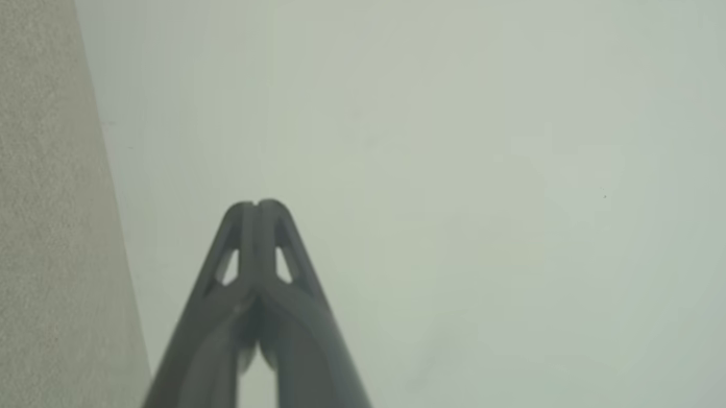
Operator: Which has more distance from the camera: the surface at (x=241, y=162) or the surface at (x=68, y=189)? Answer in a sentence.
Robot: Given the surface at (x=68, y=189) and the surface at (x=241, y=162), the farther one from the lens is the surface at (x=241, y=162).
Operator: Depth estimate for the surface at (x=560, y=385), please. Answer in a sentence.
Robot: The camera sees the surface at (x=560, y=385) at a depth of 94 cm.
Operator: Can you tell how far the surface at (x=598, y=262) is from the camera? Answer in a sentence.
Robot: The surface at (x=598, y=262) appears at a camera distance of 81 cm.
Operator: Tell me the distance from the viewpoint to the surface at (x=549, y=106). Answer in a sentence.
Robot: In camera coordinates, the surface at (x=549, y=106) has a depth of 69 cm.
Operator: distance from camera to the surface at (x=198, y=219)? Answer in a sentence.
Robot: From the look of it, the surface at (x=198, y=219) is 73 cm from the camera.
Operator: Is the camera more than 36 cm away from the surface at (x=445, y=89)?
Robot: Yep
